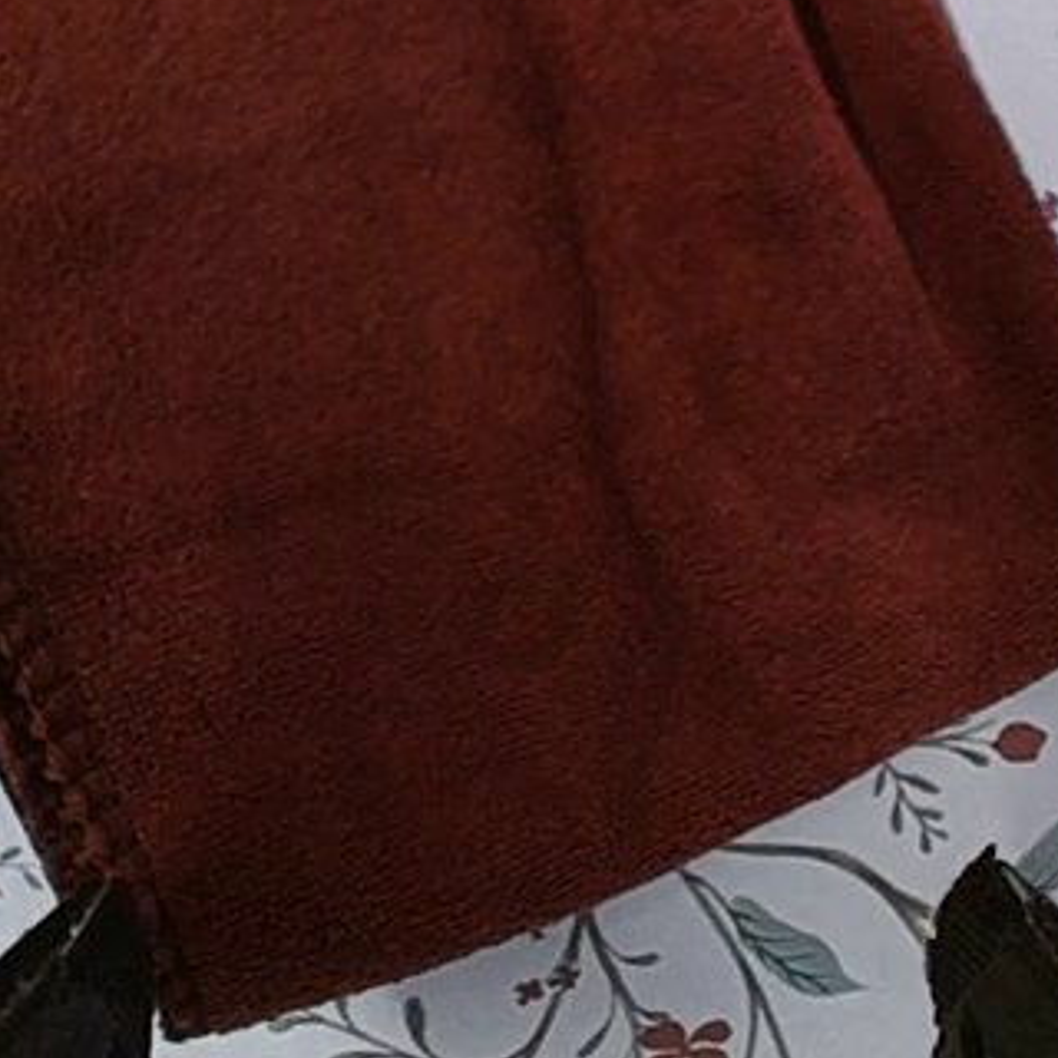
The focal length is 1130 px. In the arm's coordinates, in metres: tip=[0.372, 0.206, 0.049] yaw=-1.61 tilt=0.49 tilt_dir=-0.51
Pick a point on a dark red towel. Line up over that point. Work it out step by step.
Dark red towel: at (477, 378)
Spot straight below the gripper: (494, 839)
Gap right in the image ≈ 0.000 m
Gap up in the image ≈ 0.050 m
Image right, in the arm's axes = (cos(yaw), sin(yaw)) = (cos(-1.61), sin(-1.61)) = (-0.039, -0.999)
Image up, in the arm's axes = (-sin(yaw), cos(yaw)) = (0.999, -0.039)
Move = gap right × image right + gap up × image up = 0.000 × (-0.039, -0.999) + 0.050 × (0.999, -0.039) = (0.050, -0.002) m
Goal = tip + move = (0.372, 0.206) + (0.050, -0.002) = (0.422, 0.204) m
Length of the move = √(0.050² + (-0.002)²) = 0.050 m
Lined up to begin with (within 0.02 m)? 0.050 ≥ 0.02, so no
